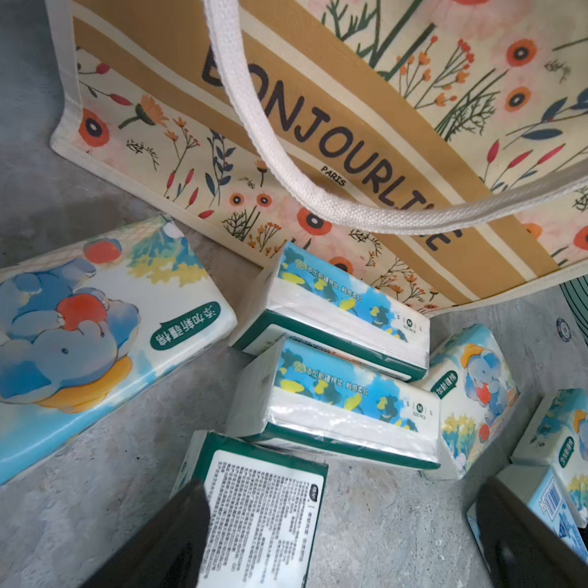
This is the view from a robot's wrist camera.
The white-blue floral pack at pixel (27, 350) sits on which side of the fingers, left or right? Left, as far as I can tell.
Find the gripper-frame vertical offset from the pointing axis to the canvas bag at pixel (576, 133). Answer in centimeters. It's 8.3 cm up.
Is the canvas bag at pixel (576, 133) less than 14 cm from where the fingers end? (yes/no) no
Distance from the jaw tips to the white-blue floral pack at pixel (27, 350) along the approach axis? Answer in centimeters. Roughly 7.5 cm ahead of the tips.
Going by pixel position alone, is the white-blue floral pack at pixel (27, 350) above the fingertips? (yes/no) Yes.
